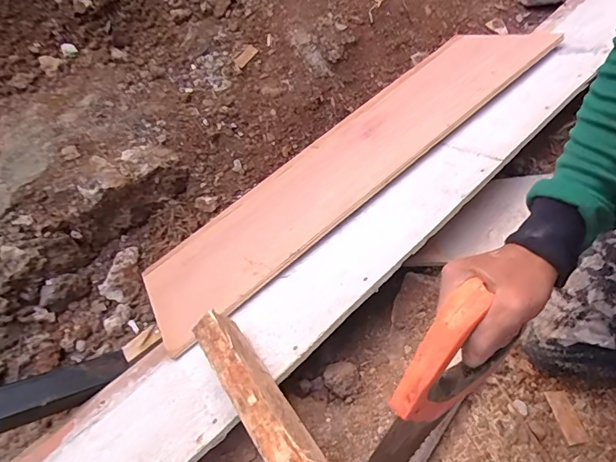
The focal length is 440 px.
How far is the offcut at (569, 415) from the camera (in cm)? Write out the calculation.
Edges: (554, 391), (580, 444)
Actual size ≈ 7.6 cm
Size in the image = √((580 - 554)² + (444 - 391)²) = 59 px
Distance from the camera = focal length × actual size / size in the image = 440 × 7.6 / 59 = 56.7 cm
